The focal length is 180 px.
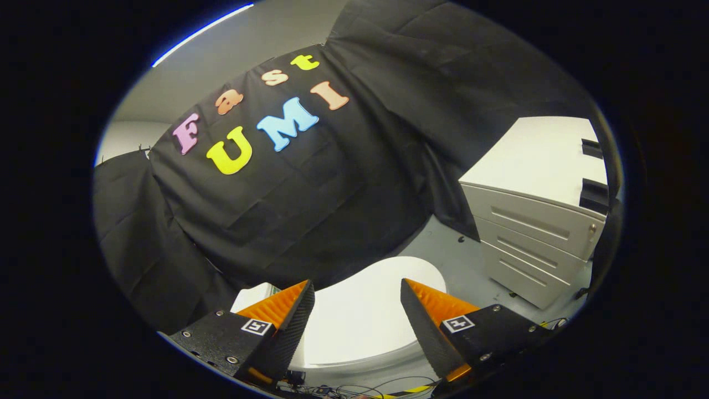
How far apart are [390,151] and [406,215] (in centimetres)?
50.5

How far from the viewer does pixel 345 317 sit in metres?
0.430

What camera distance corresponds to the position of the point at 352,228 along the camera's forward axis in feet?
3.668

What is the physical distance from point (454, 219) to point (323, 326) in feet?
3.278

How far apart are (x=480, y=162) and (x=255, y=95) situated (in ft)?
4.728

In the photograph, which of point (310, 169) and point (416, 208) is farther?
point (416, 208)

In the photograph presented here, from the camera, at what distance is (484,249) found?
0.480 m

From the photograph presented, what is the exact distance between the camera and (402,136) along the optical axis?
3.487 feet

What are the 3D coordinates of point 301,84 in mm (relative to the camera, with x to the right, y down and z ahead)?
(-431, -1028, 981)

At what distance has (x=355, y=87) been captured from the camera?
1.002 metres

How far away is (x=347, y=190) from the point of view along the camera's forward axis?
3.594 feet

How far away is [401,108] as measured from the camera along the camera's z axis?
0.929 meters

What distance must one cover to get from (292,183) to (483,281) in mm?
1162

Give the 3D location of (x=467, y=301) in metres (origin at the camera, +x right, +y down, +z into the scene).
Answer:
(0.449, 0.452, 0.559)

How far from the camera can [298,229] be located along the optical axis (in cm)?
104.6

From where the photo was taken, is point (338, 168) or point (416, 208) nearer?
point (338, 168)
